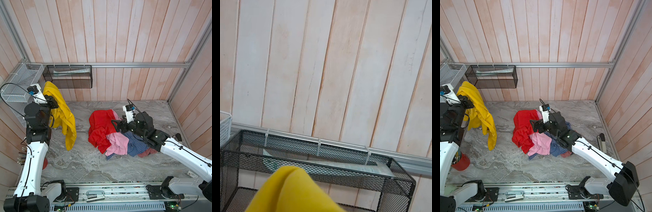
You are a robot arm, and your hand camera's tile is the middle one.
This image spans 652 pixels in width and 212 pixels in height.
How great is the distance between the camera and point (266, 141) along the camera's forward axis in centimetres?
43.1

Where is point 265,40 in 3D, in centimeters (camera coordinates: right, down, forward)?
(-12.4, -12.1, 44.7)

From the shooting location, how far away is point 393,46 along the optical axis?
48.2 centimetres

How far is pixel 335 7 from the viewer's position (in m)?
0.454

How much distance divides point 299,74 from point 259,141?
15.4cm

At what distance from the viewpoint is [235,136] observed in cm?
39.7

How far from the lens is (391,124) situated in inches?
20.03

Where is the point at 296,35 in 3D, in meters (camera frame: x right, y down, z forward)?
(-0.062, -0.131, 0.453)

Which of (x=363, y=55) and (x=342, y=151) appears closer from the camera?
(x=342, y=151)

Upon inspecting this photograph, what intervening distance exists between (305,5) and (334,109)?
20.5cm

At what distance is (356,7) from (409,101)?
0.717ft

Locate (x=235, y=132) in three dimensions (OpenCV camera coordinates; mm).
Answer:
(-193, 53, 440)

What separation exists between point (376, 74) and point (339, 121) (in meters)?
0.122

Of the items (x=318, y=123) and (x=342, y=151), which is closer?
(x=342, y=151)

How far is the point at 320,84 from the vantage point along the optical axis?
1.560 feet

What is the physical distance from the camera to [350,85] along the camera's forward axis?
484 millimetres

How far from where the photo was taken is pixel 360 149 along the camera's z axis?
1.565 feet

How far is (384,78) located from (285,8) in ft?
0.804

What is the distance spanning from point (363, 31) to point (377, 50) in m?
0.045

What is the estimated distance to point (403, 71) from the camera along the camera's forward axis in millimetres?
493
